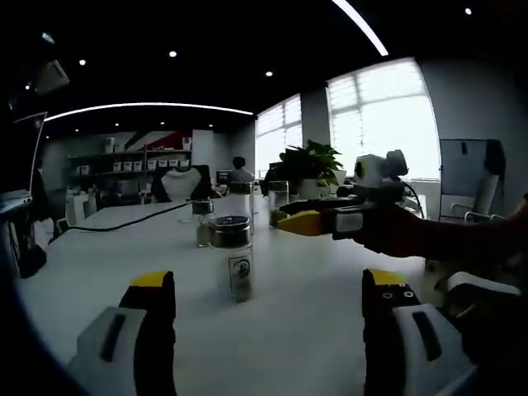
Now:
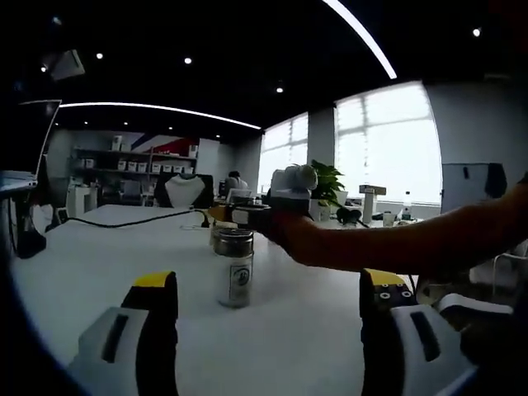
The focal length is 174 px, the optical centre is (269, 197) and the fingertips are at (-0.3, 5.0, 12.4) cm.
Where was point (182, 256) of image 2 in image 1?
[180, 252]
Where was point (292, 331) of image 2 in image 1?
[298, 324]
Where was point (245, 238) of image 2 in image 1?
[242, 227]
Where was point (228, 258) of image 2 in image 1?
[226, 250]
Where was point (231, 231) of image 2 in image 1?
[226, 220]
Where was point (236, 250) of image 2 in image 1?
[233, 240]
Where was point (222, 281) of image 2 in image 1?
[221, 275]
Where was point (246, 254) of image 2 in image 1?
[244, 244]
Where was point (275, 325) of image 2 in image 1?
[281, 319]
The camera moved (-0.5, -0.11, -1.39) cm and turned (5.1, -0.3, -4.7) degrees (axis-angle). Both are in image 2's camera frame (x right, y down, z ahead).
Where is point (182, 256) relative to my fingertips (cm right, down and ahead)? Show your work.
Match in image 1: (180, 252)
Lens distortion: too large to triangulate
Estimated depth ~ 28.8 cm
Right of the camera ~ -16.6 cm
Down from the camera ~ 11.4 cm
From the fingertips = (right, down, depth) - fingertips = (-16.6, 11.4, 28.8) - (-0.3, 5.0, 12.4) = (-16.3, 6.4, 16.4) cm
If I closed now, would that point be between the fingertips? no
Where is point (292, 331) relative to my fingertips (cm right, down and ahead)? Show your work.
Match in image 1: (298, 324)
Lens distortion: too large to triangulate
Estimated depth ~ 13.0 cm
Right of the camera ~ 2.2 cm
Down from the camera ~ 12.9 cm
From the fingertips = (right, down, depth) - fingertips = (2.2, 12.9, 13.0) - (-0.3, 5.0, 12.4) = (2.5, 7.9, 0.6) cm
If I closed now, would that point be between the fingertips? no
